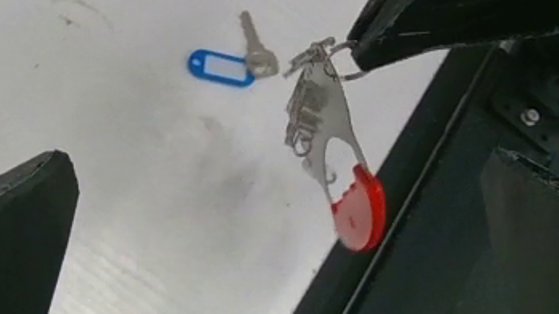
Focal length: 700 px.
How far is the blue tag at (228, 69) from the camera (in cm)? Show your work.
Real span ~ 4.7 cm
Endpoints: (187, 60), (253, 75)
Span in the image = sqrt((253 - 187)**2 + (75 - 60)**2) = 68 px
Distance = focal length * real span / span in the image = 700 * 4.7 / 68 = 48.4 cm
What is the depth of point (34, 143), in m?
0.42
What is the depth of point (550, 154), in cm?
55.8
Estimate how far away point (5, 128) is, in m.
0.42
